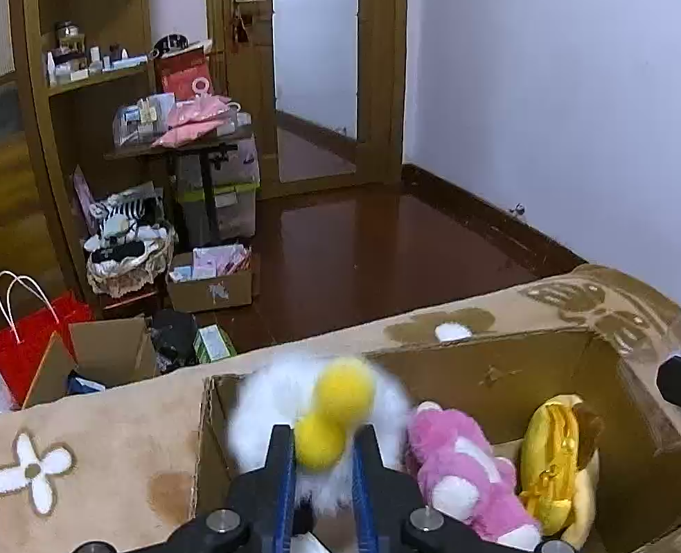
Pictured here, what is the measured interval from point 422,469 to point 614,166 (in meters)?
1.35

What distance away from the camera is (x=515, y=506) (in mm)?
164

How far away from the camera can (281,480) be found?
0.09 metres

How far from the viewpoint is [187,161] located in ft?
4.39

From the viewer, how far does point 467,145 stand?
177.2 cm

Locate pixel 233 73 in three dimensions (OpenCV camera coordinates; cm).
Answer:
(-42.5, -84.8, 158.9)

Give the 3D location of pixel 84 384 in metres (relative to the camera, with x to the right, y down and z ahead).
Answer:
(-0.479, 0.190, 0.679)

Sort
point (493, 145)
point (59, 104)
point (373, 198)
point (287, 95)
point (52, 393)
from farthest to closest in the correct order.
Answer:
point (373, 198) > point (287, 95) > point (493, 145) > point (59, 104) > point (52, 393)

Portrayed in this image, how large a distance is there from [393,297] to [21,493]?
116.9 centimetres

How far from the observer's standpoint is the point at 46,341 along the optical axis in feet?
2.14

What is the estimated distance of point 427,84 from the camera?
6.216 ft

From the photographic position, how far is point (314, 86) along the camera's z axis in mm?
1838

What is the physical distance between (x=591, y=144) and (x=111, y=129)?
5.064ft

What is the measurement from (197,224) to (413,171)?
3.931ft

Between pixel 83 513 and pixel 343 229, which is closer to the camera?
pixel 83 513

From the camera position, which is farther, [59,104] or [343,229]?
[343,229]

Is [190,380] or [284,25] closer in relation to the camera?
[190,380]

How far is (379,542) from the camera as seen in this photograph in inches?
2.67

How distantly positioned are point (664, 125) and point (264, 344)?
52.19 inches

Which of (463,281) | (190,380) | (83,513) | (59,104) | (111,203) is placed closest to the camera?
(83,513)

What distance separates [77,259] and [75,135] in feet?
1.31

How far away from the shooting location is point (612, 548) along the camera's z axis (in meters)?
0.20

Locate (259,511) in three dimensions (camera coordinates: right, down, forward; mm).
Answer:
(-16, 47, 75)
